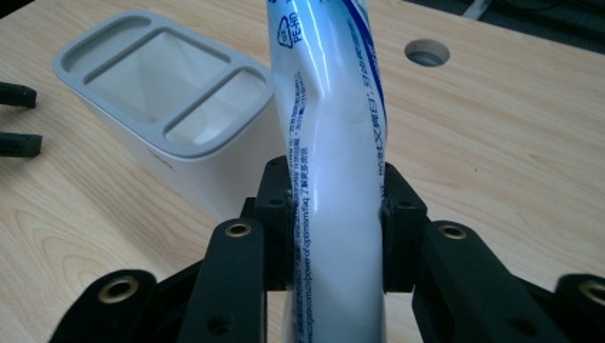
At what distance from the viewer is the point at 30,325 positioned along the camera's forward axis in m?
0.222

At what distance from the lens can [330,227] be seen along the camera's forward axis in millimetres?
79

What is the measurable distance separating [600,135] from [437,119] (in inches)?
5.52

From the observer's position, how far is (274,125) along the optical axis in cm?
18.5

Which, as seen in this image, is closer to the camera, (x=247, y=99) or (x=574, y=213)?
(x=247, y=99)

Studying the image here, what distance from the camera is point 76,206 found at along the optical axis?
0.889 feet

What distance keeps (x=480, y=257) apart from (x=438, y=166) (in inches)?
8.78

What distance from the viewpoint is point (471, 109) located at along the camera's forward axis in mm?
301

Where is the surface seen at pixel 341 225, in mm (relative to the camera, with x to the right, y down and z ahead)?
(10, 14, 79)

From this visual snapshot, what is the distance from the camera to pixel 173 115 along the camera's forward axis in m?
0.165

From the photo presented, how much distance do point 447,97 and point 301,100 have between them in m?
0.273

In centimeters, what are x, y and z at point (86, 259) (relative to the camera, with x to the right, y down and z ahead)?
(-17.2, 7.0, 24.5)

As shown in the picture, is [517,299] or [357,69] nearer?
[517,299]

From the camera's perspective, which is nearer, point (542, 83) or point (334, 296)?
point (334, 296)

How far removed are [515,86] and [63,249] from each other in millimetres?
442

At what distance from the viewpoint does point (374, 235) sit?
80 millimetres

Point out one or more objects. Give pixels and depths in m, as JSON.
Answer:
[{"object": "pale grey-rimmed holder", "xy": [164, 92], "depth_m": 0.199}, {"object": "white toothpaste tube", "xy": [334, 143], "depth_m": 0.081}, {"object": "light woodgrain tabletop", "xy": [514, 143], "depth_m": 0.277}]

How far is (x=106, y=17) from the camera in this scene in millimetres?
418
